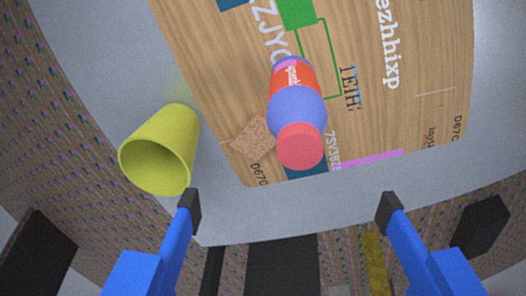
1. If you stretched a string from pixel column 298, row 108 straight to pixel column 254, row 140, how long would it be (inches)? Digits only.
5.5
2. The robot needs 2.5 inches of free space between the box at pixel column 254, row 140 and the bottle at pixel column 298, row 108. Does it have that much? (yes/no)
No
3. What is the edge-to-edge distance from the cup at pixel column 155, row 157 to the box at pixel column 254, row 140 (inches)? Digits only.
1.5
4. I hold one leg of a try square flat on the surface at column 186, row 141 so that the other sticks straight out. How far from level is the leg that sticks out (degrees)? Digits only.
8
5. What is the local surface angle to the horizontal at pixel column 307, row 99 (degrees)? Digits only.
68
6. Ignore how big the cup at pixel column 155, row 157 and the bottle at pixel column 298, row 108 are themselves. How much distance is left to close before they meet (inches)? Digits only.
3.5
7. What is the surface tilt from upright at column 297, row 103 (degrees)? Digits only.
22
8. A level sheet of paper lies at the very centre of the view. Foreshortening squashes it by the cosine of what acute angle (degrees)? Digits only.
38
